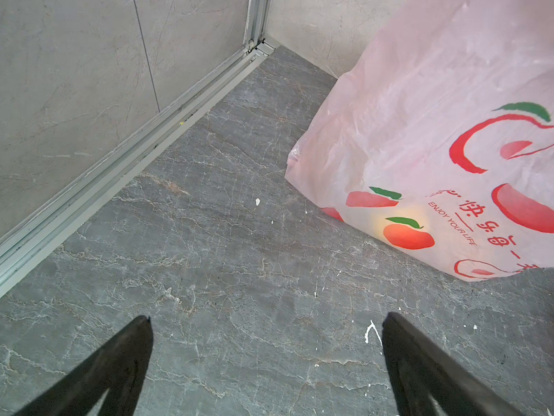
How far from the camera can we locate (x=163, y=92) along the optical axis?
0.387m

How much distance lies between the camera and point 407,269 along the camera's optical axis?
34.7 centimetres

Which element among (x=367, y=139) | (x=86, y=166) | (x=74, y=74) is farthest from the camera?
(x=86, y=166)

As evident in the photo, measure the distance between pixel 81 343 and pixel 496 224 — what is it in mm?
402

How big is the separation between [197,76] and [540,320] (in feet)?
2.206

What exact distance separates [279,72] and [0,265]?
0.483m

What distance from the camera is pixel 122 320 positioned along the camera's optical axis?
23.9 cm

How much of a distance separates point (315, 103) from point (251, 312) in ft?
1.168

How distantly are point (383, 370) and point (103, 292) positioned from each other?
32.1 centimetres

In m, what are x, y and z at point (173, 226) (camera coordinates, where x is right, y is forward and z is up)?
(-0.129, 0.288, -0.021)

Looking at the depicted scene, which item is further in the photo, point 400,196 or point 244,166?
point 244,166

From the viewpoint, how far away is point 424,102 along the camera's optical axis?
14.6 centimetres

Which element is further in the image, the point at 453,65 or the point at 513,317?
the point at 513,317

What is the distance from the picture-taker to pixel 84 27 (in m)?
0.233

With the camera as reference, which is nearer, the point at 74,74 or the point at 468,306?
the point at 74,74

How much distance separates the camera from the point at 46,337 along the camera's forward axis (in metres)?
0.219

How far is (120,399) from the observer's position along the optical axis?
81mm

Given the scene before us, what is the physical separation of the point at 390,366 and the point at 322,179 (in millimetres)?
196

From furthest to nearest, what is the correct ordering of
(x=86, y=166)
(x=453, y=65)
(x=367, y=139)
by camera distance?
(x=86, y=166)
(x=367, y=139)
(x=453, y=65)

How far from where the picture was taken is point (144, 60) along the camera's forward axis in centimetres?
32.1

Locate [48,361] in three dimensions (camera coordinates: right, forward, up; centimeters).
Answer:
(-21.0, 21.3, -13.1)

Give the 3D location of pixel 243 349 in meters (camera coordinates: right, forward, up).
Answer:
(-0.037, 0.256, -0.140)

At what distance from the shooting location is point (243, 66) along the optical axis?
1.548 ft
